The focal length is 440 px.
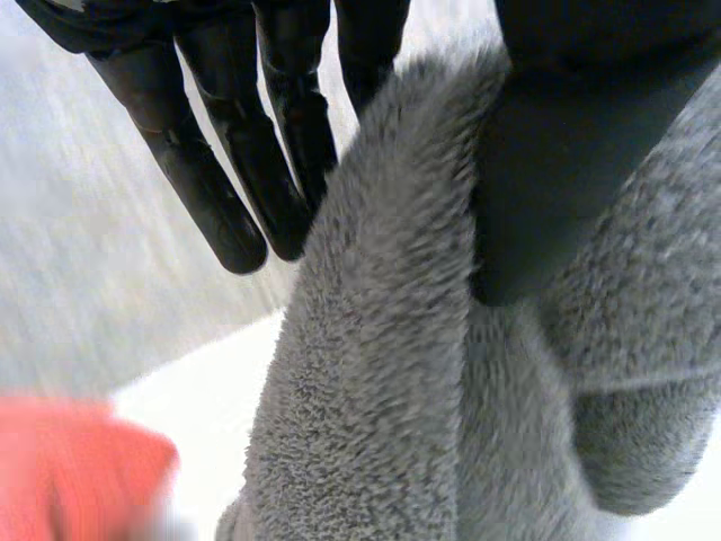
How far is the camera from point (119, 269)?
0.555 metres

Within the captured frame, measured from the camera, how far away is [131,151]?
0.543 meters

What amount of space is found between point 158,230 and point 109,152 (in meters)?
0.107

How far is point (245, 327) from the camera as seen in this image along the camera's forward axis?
25.00 inches

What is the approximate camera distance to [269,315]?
65.1cm

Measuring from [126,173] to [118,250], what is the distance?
0.319 ft

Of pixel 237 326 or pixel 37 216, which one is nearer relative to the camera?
pixel 37 216

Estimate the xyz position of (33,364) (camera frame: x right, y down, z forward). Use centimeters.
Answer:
(-39.6, 10.9, 52.8)

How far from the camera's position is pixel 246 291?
0.631 metres

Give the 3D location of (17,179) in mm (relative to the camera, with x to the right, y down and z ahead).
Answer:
(-391, -107, 497)

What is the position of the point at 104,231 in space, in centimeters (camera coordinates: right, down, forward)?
(-31.7, -5.3, 54.1)

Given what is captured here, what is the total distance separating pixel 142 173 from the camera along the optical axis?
1.810 ft

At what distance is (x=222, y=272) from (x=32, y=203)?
0.230m

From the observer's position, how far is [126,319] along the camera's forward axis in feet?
1.857

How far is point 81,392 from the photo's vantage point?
1.820 ft

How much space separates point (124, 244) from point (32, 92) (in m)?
0.191

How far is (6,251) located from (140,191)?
159mm

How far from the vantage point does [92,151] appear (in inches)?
20.68

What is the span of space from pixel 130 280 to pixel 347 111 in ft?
1.270
